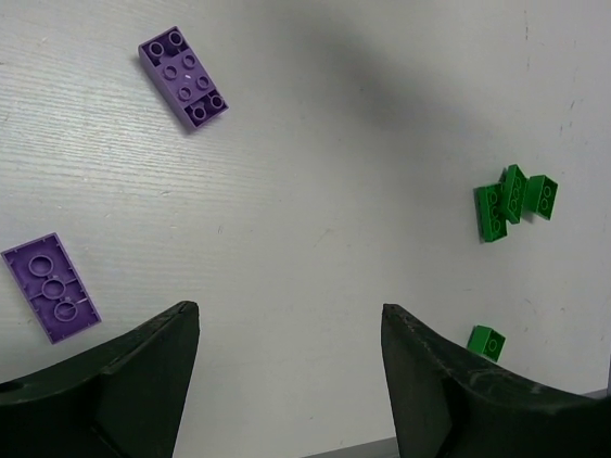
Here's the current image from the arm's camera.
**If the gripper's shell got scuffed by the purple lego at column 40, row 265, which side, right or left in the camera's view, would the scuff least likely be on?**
right

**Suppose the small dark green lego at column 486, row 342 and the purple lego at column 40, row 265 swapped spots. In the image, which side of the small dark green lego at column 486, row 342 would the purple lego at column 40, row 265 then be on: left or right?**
right

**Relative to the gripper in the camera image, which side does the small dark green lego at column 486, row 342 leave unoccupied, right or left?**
left

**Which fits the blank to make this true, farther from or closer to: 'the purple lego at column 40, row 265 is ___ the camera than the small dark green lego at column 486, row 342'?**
closer to

